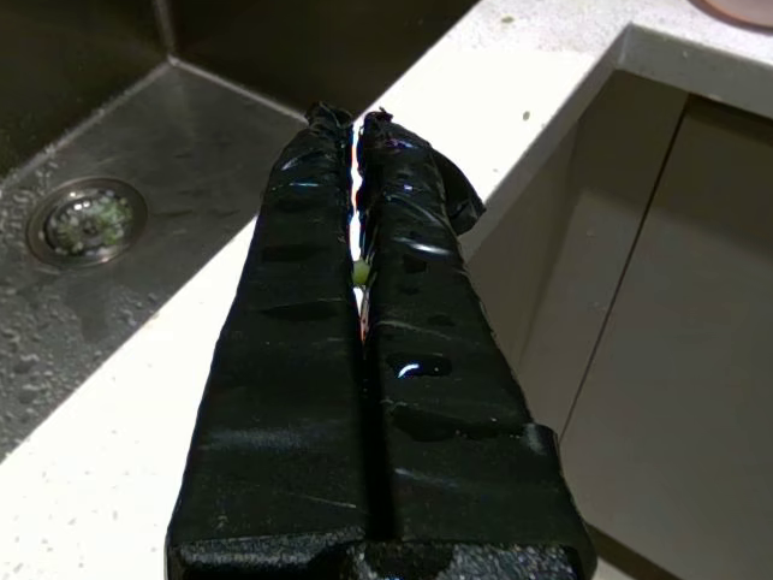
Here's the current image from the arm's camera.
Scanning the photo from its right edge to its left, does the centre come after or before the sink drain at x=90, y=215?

before

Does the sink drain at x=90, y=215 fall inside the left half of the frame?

yes

